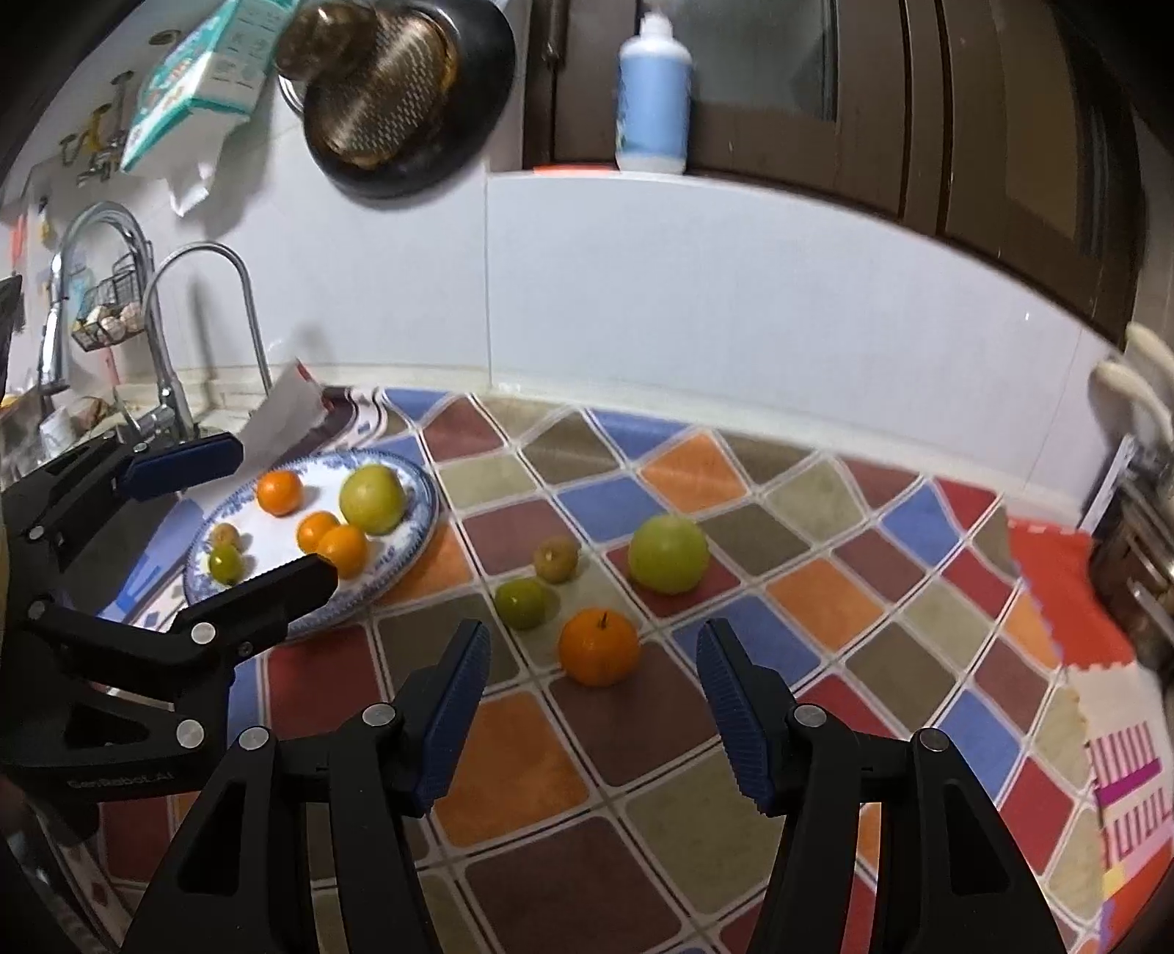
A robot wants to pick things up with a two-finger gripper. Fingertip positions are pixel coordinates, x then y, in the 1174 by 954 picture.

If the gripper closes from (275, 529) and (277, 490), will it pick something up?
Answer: Yes

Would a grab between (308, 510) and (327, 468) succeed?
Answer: No

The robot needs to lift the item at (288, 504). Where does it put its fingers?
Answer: [[267, 529], [303, 484]]

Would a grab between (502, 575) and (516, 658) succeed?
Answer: Yes

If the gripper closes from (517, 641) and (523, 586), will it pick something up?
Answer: Yes

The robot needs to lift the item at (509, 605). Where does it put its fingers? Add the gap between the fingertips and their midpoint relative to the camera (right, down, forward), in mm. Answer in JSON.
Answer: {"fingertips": [[459, 626], [581, 600]], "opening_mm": 73, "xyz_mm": [-41, 63, 254]}

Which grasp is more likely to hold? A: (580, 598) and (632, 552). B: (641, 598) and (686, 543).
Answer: B

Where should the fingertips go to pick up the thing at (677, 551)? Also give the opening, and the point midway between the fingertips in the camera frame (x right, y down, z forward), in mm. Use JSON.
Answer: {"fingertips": [[619, 543], [718, 588]], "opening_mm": 71, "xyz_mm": [47, 38, 282]}

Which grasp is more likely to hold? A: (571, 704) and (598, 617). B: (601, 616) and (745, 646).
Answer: A

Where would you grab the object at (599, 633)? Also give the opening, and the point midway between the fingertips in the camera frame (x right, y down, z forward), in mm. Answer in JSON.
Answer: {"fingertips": [[517, 651], [679, 668]], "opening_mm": 87, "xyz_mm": [2, 82, 227]}

